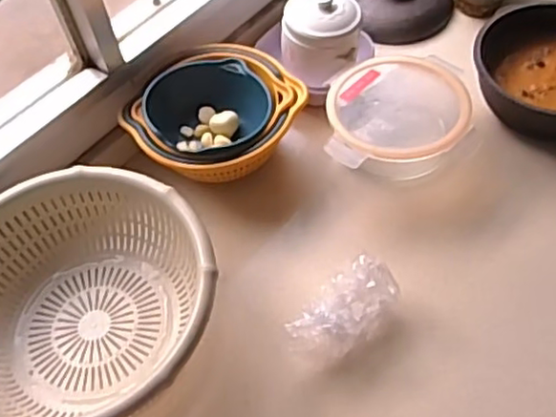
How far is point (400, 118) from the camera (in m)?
0.744
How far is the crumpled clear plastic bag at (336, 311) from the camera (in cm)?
64.5
